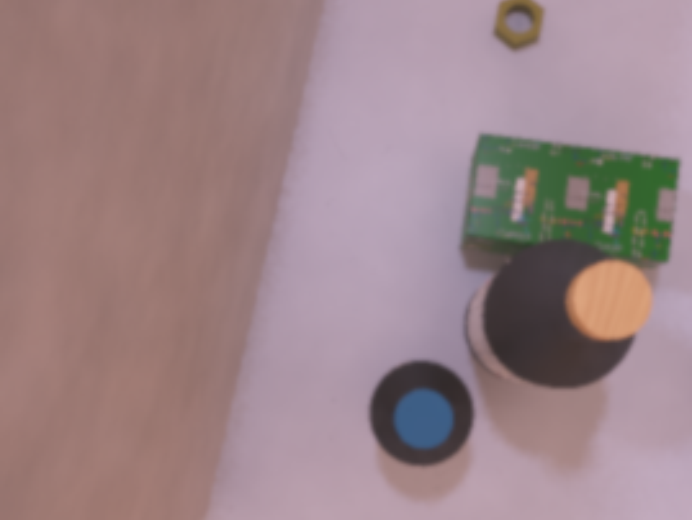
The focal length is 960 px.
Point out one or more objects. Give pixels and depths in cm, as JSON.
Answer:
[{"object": "nut", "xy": [528, 11], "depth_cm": 67.7}, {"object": "bottle", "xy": [420, 413], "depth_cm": 49.1}]

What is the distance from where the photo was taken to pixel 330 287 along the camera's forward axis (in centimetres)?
67.5

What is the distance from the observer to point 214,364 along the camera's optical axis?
0.577 meters

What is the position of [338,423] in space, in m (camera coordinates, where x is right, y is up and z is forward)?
(-0.005, -0.114, 0.665)

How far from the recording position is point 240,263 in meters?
0.590

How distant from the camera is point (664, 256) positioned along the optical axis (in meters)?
0.588

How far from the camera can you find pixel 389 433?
1.720 ft

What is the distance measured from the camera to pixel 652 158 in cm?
59.5

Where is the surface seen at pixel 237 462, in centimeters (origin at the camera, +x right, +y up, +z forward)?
(-7.4, -14.0, 66.6)

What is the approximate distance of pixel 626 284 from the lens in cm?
36.6

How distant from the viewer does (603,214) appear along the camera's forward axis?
1.945 ft
